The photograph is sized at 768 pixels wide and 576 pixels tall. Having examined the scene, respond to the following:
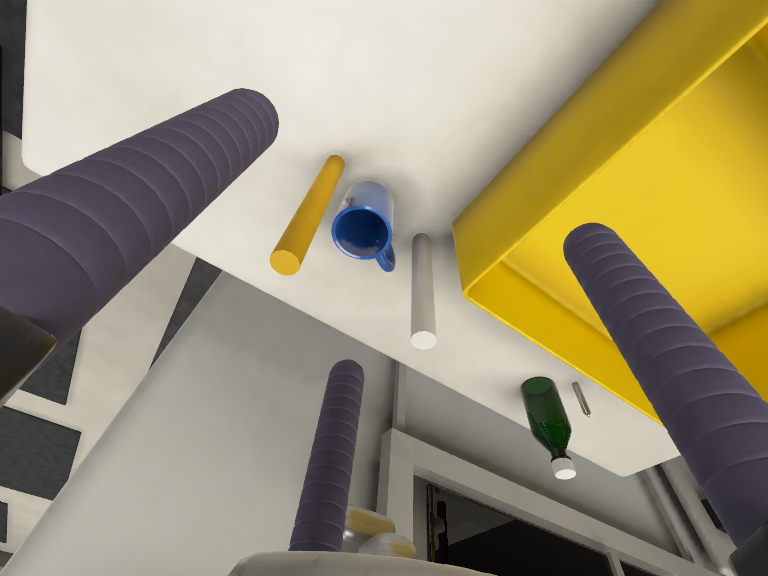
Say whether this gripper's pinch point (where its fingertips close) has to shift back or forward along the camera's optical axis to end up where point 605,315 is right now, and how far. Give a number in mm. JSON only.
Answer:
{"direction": "back", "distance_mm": 43}

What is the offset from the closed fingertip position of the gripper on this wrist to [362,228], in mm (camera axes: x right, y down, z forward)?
(-29, -56, 274)

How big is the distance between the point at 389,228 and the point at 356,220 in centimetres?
8.2

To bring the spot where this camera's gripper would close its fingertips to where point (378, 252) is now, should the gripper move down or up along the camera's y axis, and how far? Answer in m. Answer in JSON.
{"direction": "up", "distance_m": 0.024}

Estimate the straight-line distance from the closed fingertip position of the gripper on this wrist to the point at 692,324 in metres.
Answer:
0.089

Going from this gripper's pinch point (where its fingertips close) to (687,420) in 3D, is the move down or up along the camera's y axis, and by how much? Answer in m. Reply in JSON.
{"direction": "down", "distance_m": 0.036}

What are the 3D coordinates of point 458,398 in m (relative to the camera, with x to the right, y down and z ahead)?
(0.158, 0.234, 0.773)

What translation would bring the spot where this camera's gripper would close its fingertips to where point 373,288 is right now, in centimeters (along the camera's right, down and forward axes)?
(-1.9, 1.2, 34.5)

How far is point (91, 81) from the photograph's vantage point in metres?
0.354

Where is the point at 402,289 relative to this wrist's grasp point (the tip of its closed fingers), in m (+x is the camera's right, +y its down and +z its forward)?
(0.020, 0.014, 0.342)

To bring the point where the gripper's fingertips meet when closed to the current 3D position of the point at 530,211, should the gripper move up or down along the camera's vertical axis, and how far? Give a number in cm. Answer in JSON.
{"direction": "up", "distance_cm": 4.9}

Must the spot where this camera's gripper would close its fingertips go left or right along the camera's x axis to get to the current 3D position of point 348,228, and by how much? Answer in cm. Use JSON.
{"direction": "left", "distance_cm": 4.3}

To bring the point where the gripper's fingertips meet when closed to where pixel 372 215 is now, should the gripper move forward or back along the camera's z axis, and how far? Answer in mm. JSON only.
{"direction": "forward", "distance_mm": 273}

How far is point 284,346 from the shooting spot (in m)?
0.599

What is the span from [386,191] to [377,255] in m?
0.074

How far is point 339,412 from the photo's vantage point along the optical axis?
149 millimetres

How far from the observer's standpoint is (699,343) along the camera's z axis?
3.03 inches

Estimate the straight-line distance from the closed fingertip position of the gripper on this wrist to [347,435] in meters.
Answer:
0.072

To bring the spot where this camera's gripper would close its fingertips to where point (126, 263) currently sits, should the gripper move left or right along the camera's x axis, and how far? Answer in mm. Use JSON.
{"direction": "left", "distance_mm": 41}

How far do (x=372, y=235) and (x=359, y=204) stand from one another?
6.6 cm
